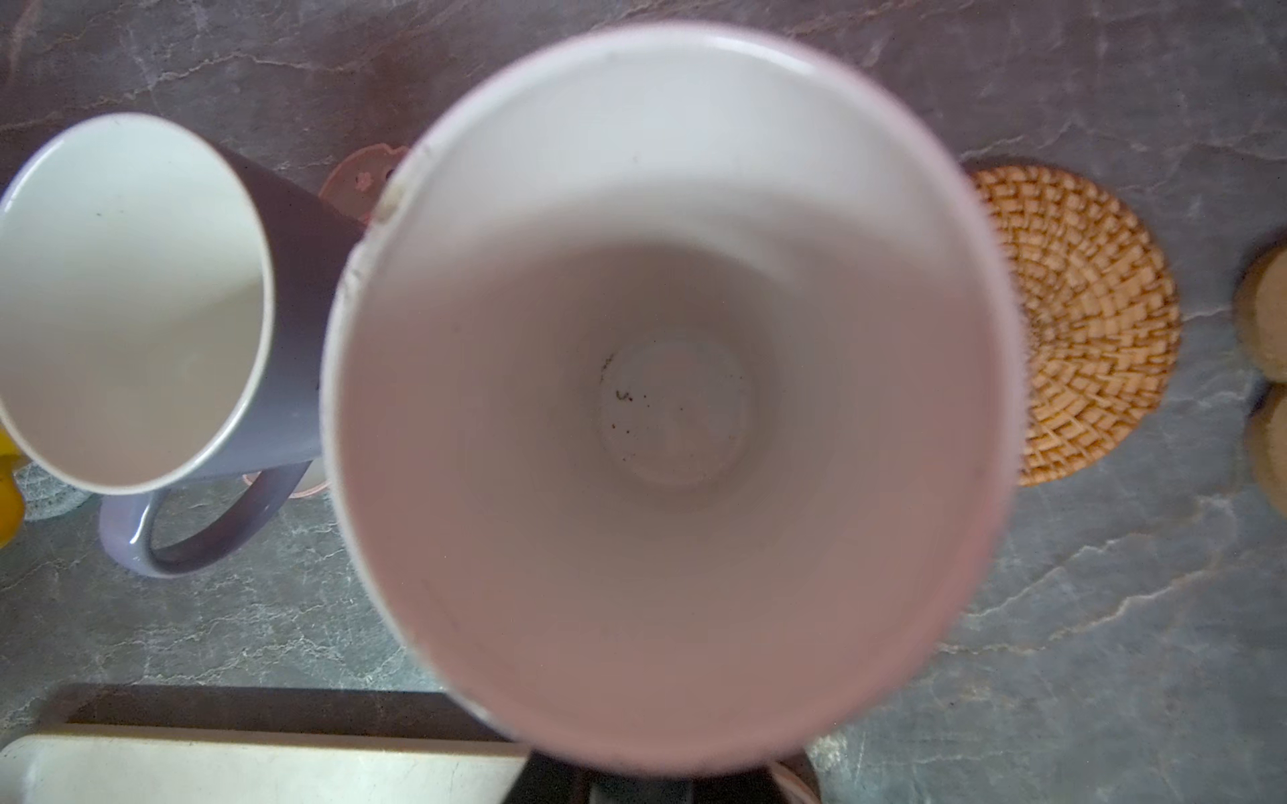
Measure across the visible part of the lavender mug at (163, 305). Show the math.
Actual span ≈ 11.3 cm
Endpoints: (116, 559), (196, 135)
Apparent span = √((196 − 116)² + (559 − 135)²) = 431 px
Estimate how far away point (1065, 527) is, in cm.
16.7
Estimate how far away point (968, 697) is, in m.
0.171
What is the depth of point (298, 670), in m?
0.205
